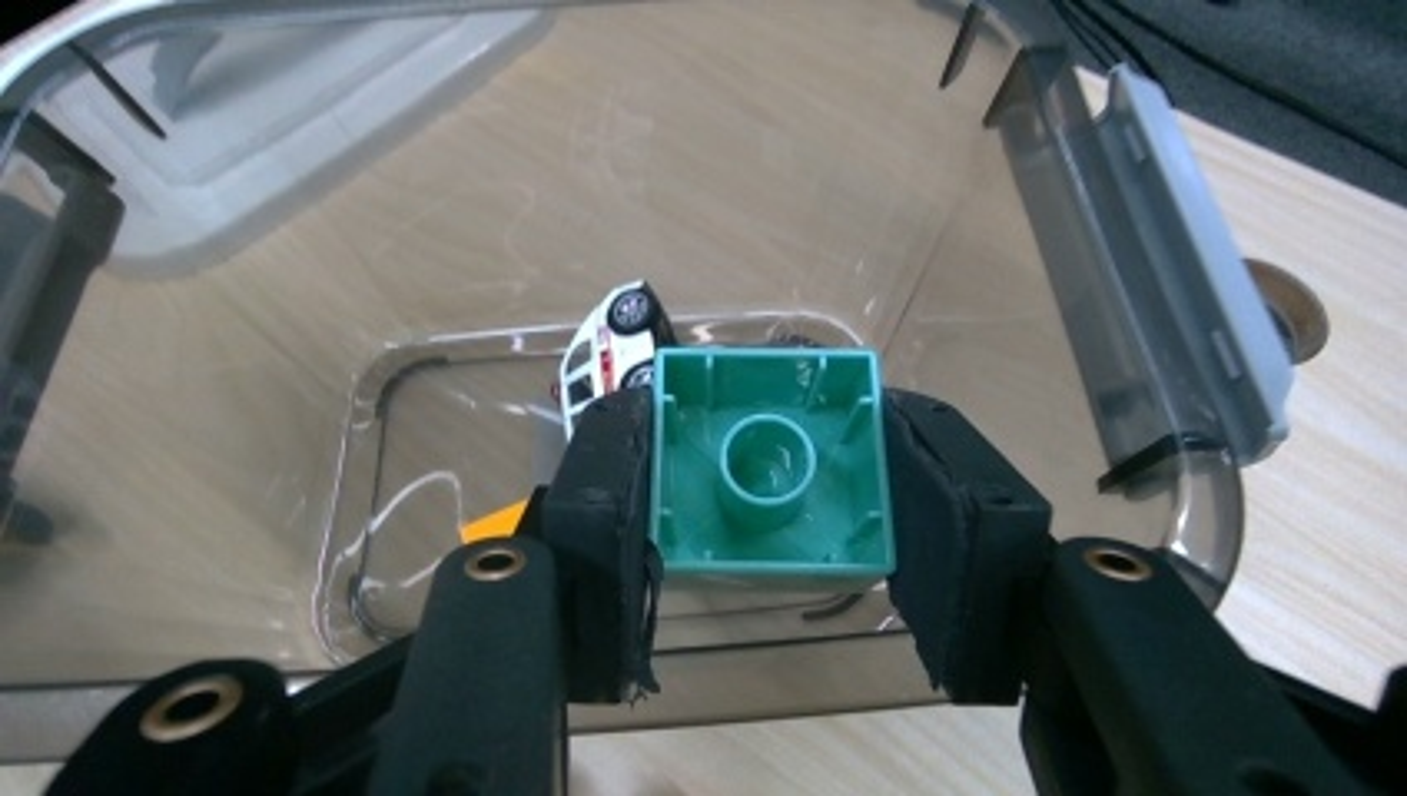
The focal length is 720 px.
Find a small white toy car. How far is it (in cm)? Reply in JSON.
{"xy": [608, 359], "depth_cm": 22.2}
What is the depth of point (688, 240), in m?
0.276
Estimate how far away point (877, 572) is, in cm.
9.0
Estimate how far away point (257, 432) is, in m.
0.264
